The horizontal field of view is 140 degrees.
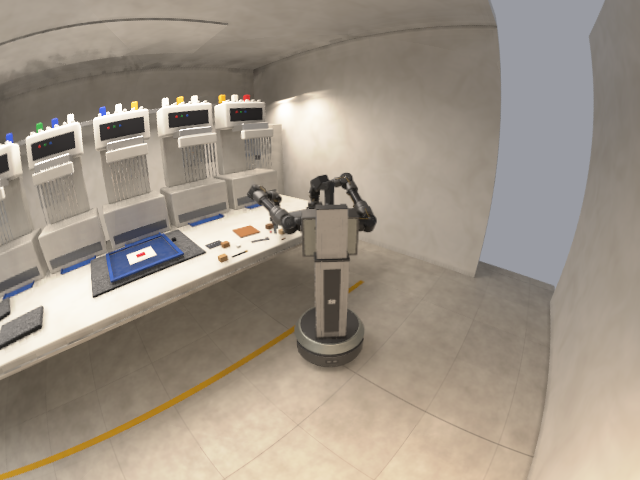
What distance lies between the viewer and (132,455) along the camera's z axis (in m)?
0.950

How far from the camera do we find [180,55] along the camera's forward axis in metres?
2.840

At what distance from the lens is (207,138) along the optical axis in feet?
7.471

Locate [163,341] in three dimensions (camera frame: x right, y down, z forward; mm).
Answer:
(-1439, 933, 1980)

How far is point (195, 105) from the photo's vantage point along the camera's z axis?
228.2 centimetres

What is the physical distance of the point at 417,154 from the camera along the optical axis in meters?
2.957

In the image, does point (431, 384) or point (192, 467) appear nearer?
point (192, 467)

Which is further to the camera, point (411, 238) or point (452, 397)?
point (411, 238)

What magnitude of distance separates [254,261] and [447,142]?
246.8 centimetres

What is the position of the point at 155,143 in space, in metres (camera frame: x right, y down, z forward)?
(-2.766, -1.622, 3.584)

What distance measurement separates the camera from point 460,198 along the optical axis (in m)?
2.754

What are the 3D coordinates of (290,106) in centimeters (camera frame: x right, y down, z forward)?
(-51.3, -231.9, 411.8)

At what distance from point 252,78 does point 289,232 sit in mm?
4464

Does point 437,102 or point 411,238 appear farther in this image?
point 411,238

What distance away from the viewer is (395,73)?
8.979ft

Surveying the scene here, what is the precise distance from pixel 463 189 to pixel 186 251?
293.0 centimetres

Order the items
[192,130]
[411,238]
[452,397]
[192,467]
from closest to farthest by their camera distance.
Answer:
[192,467], [452,397], [192,130], [411,238]

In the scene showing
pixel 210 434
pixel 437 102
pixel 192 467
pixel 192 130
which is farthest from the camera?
pixel 437 102

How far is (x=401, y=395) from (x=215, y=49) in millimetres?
4655

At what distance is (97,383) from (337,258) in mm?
2258

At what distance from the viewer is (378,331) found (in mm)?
2186

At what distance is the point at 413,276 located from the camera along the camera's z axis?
300.7 cm

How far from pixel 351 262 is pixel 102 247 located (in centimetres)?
288.5
